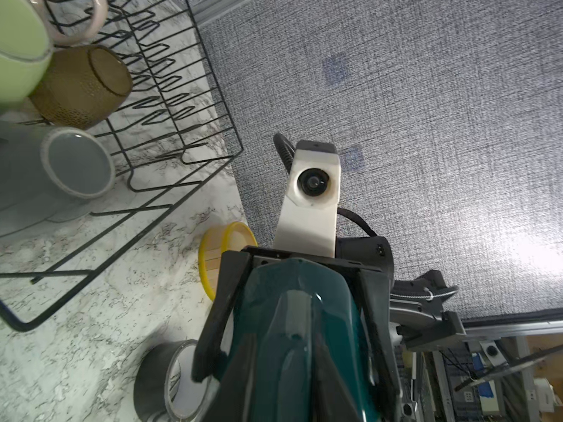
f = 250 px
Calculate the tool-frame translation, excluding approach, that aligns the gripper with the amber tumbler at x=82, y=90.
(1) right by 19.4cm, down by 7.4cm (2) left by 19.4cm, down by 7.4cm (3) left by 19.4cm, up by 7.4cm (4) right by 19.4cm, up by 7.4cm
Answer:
3
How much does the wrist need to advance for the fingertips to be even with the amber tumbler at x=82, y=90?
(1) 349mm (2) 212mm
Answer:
2
